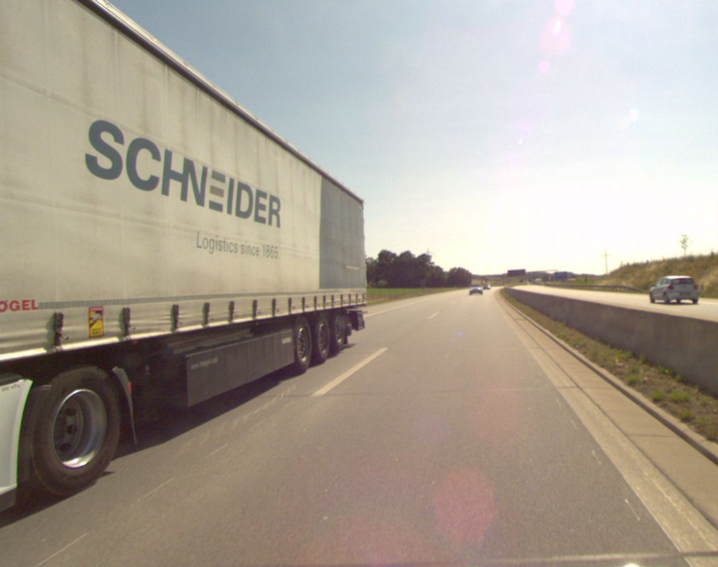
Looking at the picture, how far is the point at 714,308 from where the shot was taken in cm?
2155

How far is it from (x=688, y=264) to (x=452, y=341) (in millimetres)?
49449

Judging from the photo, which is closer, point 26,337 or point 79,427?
point 26,337

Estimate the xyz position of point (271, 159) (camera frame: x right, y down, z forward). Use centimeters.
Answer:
(-125, -190, 910)

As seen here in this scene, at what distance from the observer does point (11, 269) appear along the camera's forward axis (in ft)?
14.1

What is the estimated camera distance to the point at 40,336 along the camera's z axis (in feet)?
14.8

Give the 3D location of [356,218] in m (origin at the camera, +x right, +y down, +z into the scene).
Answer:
(0.06, -1.67, 14.67)

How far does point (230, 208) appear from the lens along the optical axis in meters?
7.68

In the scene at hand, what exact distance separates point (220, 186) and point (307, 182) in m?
3.59

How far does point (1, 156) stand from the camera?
427 cm

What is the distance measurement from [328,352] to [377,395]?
3712 millimetres

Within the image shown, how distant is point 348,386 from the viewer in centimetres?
960

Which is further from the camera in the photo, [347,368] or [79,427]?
[347,368]

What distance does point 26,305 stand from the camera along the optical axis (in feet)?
14.4

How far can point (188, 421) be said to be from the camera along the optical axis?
7.86 meters

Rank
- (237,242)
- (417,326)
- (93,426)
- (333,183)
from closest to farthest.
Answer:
1. (93,426)
2. (237,242)
3. (333,183)
4. (417,326)

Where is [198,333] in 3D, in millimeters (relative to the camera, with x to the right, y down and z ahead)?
(-1690, 563, 6693)

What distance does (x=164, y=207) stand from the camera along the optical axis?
20.3 ft

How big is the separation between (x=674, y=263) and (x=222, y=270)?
6293 centimetres

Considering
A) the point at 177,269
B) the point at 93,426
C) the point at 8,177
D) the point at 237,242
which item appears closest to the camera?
the point at 8,177

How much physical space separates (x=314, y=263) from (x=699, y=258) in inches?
2129

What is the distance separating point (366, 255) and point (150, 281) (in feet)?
33.9

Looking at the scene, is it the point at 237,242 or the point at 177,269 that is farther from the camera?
the point at 237,242
